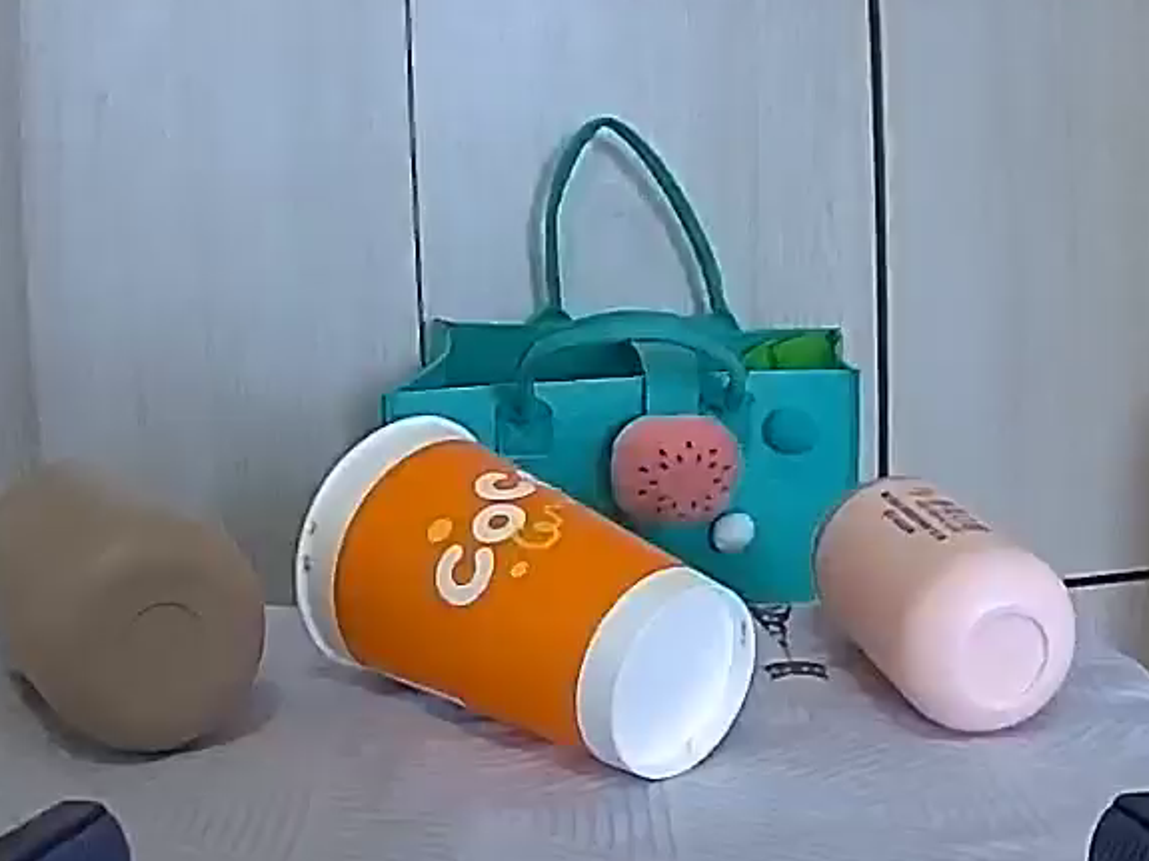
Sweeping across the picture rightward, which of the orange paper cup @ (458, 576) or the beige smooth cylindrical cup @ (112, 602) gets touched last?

The orange paper cup.

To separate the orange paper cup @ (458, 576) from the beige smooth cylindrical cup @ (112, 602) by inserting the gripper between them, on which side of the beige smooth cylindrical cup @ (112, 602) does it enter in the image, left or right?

Right.

